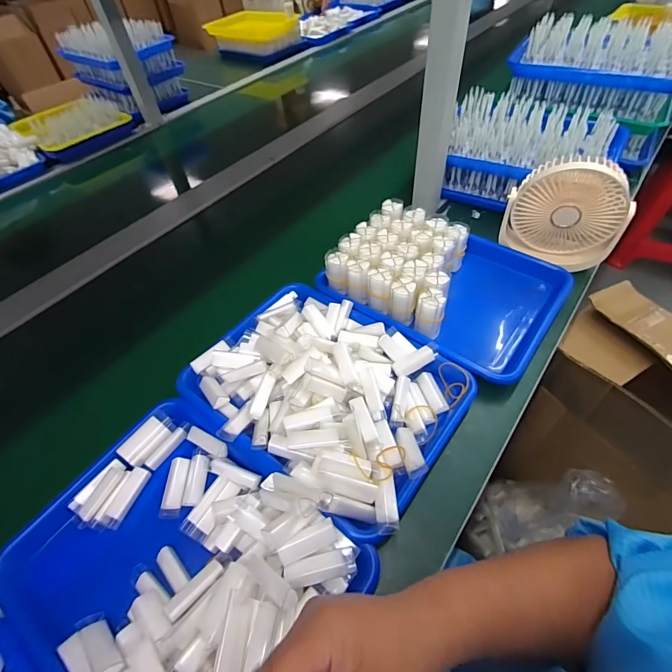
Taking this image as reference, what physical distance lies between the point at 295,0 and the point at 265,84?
2.232 feet

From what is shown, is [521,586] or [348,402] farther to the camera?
[348,402]

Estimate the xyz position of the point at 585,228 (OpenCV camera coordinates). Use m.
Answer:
(0.369, -0.158, 0.549)

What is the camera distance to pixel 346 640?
0.197 meters

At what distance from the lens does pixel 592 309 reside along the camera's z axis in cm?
76.8

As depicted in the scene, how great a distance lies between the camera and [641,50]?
694 millimetres

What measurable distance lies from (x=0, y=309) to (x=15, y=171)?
475mm

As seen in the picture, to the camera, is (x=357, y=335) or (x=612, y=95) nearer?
(x=357, y=335)

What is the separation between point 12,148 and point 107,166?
8.38 inches

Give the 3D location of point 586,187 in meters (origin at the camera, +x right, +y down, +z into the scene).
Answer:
(0.349, -0.207, 0.519)

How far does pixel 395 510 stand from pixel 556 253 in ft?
1.549

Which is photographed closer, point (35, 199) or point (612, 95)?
point (612, 95)

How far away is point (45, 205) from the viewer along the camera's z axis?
104.1 cm

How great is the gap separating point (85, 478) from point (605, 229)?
0.754 metres

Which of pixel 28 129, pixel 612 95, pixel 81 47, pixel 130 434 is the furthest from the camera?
pixel 81 47

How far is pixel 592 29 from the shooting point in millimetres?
763

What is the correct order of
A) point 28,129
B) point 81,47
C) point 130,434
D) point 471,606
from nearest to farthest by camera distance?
point 471,606 < point 130,434 < point 28,129 < point 81,47

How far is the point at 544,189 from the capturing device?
0.525 metres

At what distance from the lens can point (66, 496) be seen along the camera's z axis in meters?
0.414

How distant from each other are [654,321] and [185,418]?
0.884m

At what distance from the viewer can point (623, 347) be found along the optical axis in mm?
739

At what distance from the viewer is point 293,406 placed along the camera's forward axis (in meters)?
0.444

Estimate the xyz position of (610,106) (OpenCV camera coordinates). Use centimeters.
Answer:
(54.3, -45.3, 73.6)
